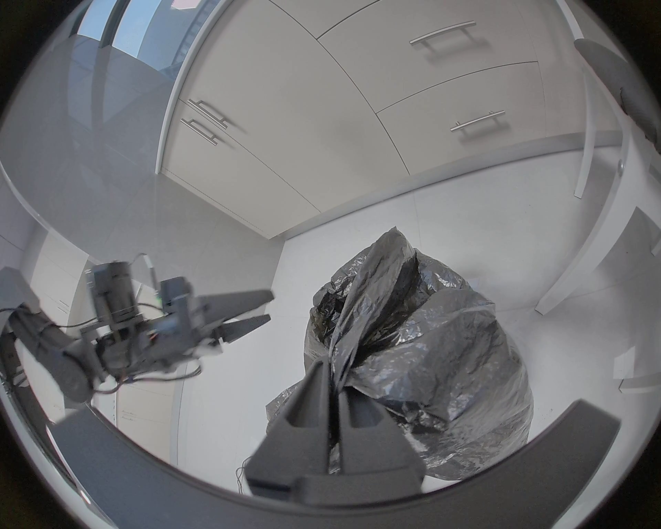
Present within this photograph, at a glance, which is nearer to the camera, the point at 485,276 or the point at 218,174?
the point at 485,276

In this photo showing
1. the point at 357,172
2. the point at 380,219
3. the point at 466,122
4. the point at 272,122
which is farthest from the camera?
the point at 380,219

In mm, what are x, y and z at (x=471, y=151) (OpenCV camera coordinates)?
(382, -305, 350)

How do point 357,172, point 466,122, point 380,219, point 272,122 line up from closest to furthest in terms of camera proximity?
point 466,122 → point 272,122 → point 357,172 → point 380,219

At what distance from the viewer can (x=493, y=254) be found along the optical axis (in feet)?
1.124

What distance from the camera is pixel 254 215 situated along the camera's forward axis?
30.24 inches

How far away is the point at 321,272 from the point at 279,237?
0.395 m

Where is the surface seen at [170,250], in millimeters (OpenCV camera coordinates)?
(-633, -56, 561)

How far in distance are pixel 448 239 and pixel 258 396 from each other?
0.937m

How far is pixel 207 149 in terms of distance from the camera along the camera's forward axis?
462 millimetres

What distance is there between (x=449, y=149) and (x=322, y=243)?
23.61 inches

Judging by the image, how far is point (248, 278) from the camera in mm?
808

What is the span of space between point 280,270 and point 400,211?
25.76 inches

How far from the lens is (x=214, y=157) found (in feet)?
1.616

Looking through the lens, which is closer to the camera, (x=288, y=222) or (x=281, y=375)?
(x=281, y=375)

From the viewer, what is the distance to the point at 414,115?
31.9cm

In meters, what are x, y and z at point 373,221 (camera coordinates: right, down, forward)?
(0.166, -0.162, 0.658)

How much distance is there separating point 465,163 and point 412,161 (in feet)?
0.583

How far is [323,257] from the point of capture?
0.760 metres

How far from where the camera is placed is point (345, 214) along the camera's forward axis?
770 mm

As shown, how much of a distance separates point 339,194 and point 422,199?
0.959 ft

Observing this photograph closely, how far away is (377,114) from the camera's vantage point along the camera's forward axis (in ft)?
1.110
